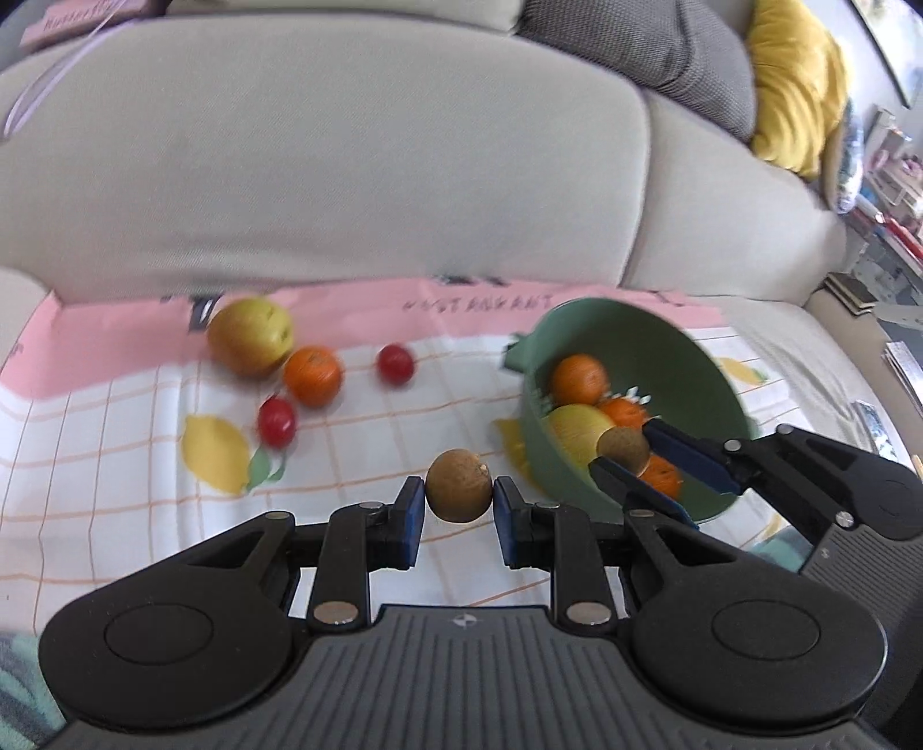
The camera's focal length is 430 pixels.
How wide is the tangerine seen at (312, 373) from the gripper's point of view in mm? Digits only. 42
Camera distance of the lemon seen at (216, 452) in mm? Digits only. 250
Depth to the tangerine seen at (312, 373), please. Measure in mm. Digits only. 283
Quick check: how far is the lemon seen at (216, 452) from the bowl seen at (645, 352) in mm? Digits only. 355
